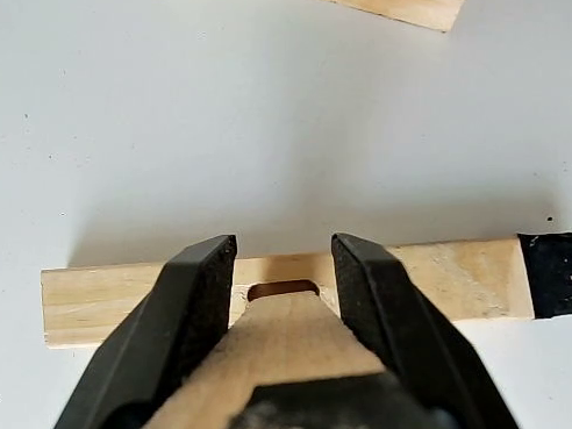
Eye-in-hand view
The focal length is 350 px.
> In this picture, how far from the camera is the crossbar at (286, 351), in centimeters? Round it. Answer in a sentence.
The crossbar at (286, 351) has a depth from the camera of 6 centimeters.
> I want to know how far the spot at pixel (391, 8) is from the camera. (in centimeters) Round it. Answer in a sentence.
The camera sees the spot at pixel (391, 8) at a depth of 20 centimeters.
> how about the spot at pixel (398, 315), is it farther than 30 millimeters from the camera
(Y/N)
Y.
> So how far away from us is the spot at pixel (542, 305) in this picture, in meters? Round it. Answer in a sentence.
The distance between the lens and the spot at pixel (542, 305) is 0.15 meters.
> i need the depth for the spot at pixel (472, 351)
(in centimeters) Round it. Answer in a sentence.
Measured from the camera, the spot at pixel (472, 351) is 6 centimeters away.
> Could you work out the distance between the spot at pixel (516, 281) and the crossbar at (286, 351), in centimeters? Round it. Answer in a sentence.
Going straight from the spot at pixel (516, 281) to the crossbar at (286, 351) covers 13 centimeters.
